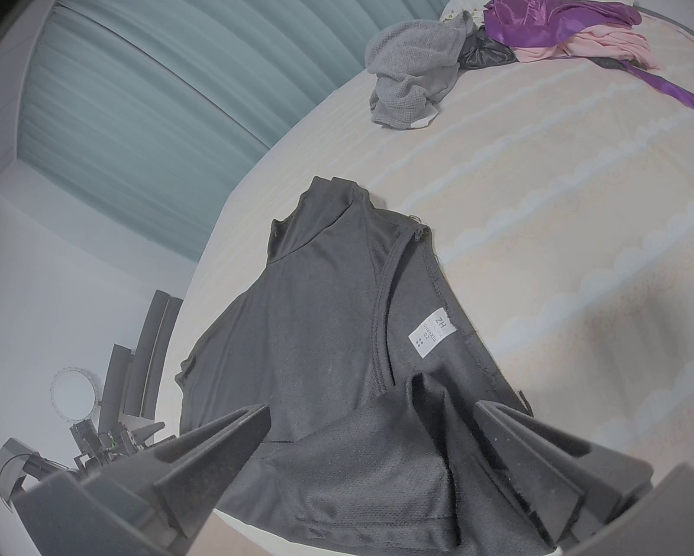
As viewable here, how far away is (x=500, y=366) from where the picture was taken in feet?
0.348

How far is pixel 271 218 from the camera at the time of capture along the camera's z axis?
473 millimetres

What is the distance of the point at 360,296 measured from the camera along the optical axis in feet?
0.624

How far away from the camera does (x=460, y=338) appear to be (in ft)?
0.412

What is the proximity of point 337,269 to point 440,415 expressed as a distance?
162 millimetres

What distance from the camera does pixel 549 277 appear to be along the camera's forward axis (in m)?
0.105

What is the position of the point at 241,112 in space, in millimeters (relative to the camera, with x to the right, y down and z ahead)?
(-679, -1044, 1181)

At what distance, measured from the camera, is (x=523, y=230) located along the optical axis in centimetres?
12.8

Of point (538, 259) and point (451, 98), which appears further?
point (451, 98)

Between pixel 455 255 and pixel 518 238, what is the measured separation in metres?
0.048

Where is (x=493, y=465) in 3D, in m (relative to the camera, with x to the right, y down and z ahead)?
(0.070, 0.091, 0.073)

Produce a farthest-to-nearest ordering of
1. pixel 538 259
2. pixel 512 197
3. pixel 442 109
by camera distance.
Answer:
pixel 442 109, pixel 512 197, pixel 538 259

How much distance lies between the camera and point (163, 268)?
1.997 metres

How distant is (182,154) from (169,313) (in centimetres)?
142.5

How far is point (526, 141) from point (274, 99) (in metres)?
1.500

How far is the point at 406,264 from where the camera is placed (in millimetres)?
176

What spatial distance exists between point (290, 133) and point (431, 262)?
1179mm

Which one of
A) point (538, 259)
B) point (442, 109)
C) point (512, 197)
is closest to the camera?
point (538, 259)

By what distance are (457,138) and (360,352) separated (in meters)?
0.244

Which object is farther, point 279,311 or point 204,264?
point 204,264

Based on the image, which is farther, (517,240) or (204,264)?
(204,264)

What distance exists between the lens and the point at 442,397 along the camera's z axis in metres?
0.104

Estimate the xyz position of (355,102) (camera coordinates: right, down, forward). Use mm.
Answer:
(14, -499, 550)
